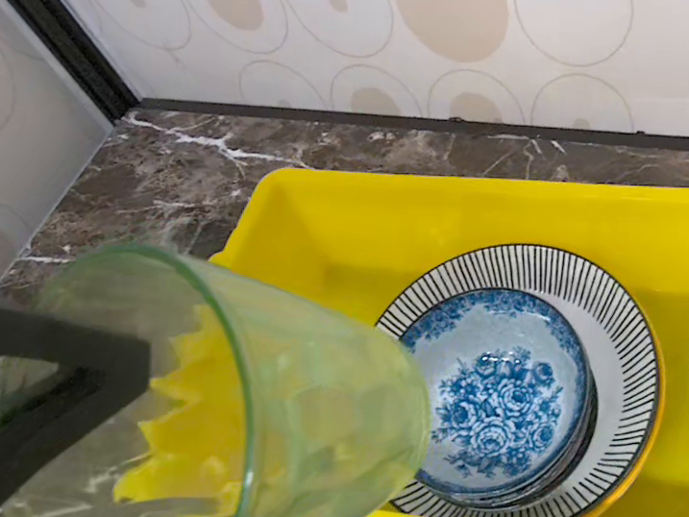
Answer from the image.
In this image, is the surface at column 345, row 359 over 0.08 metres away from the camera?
Yes
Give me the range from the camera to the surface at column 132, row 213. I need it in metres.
0.749 metres
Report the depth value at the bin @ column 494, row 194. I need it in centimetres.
45.9 centimetres
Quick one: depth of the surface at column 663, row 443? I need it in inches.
15.4 inches
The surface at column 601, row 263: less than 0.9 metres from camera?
Yes
